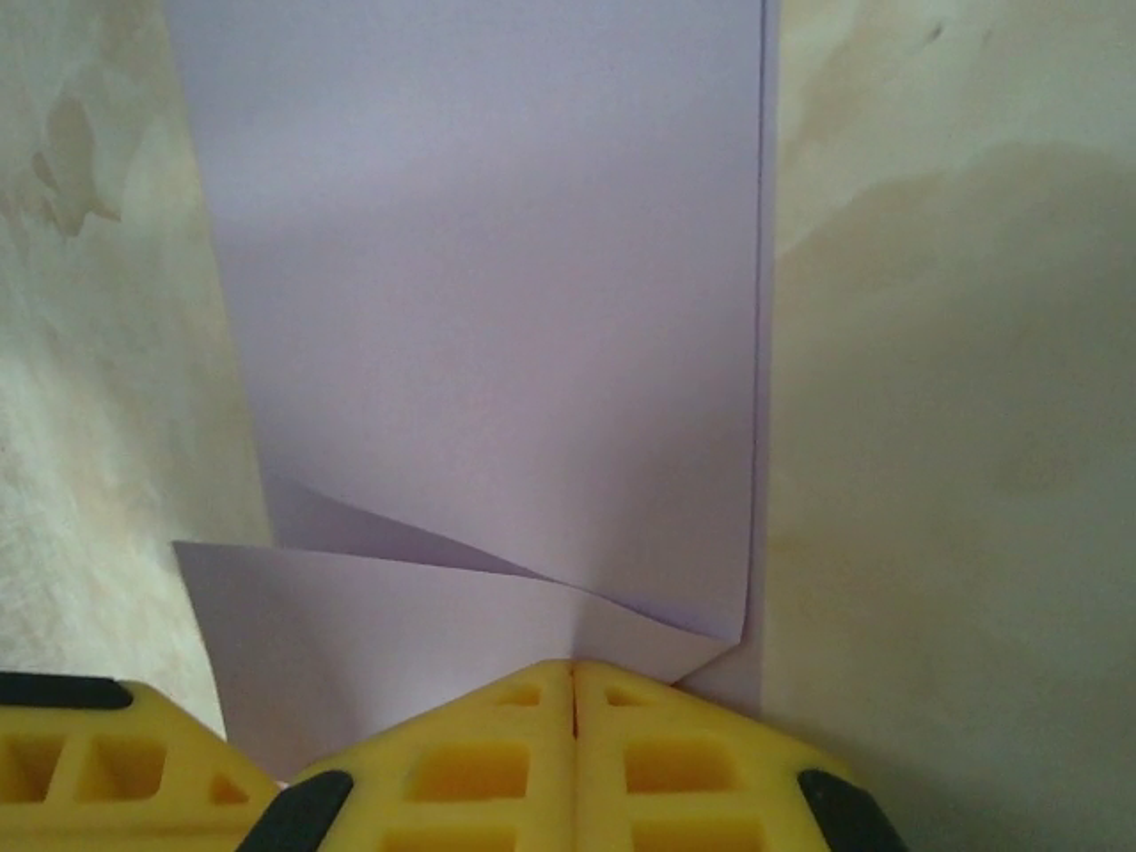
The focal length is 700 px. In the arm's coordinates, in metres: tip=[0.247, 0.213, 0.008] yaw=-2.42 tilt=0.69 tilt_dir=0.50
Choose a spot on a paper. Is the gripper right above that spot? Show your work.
Paper: pixel (487, 208)
Where the gripper would land: (577, 693)
Offset right in the picture ≈ -0.012 m
Offset up in the picture ≈ 0.062 m
Picture right, in the arm's axes = (cos(yaw), sin(yaw)) = (cos(-2.42), sin(-2.42)) = (-0.751, -0.661)
Picture up, in the arm's axes = (-sin(yaw), cos(yaw)) = (0.661, -0.751)
Move = offset right * picture right + offset up * picture up = -0.012 * (-0.751, -0.661) + 0.062 * (0.661, -0.751) = (0.050, -0.039) m
New position = tip + move = (0.247, 0.213) + (0.050, -0.039) = (0.297, 0.174) m
Distance to move = sqrt(0.050^2 + (-0.039)^2) = 0.063 m
Lined up (within 0.02 m)? 0.063 >= 0.02, so no
